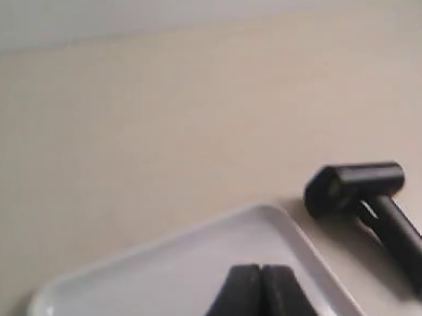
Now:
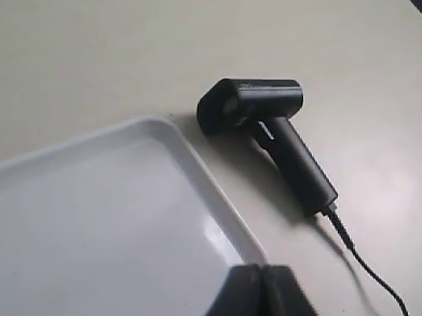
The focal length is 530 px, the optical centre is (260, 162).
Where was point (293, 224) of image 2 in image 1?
[402, 300]
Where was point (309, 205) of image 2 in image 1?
[418, 281]
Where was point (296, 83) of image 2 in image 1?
[396, 164]
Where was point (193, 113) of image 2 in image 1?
[300, 197]
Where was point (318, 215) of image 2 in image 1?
out of view
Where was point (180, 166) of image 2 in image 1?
[289, 246]
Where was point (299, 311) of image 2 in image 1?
on the gripper
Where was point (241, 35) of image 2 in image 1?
[343, 123]
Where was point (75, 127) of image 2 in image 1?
[198, 215]
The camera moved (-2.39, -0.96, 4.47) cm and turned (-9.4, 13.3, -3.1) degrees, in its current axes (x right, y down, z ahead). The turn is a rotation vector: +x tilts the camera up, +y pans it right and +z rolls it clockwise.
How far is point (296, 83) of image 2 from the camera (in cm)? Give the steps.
Same point in image 1: (396, 164)
Lens distortion: small
Corrected for the turn = (396, 164) rotated by (9.4, -13.3, 3.1) degrees = (273, 81)
Shift in x = 273 − 296 = -23 px
Pixels from centre = 273 − 260 = 13 px
Depth = (focal length × move right − pixels from centre × move ahead) / shift = (530 × (-2.39) − 13 × 4.47) / (-23) = (-1266.7 − 58.11) / (-23) = -1324.81 / (-23) = 57.6 cm
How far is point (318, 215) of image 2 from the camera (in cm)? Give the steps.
Same point in image 1: out of view, so can't triangulate
Depth by eye ≈ 55.4 cm
